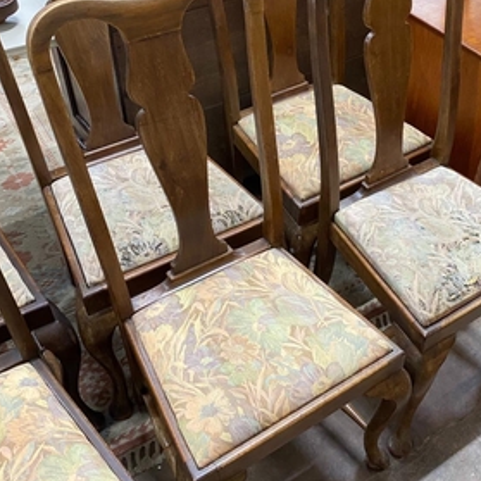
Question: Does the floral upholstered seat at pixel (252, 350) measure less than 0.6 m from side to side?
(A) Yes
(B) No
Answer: (A) Yes

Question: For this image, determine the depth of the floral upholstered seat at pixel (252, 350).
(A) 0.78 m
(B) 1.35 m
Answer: (B) 1.35 m

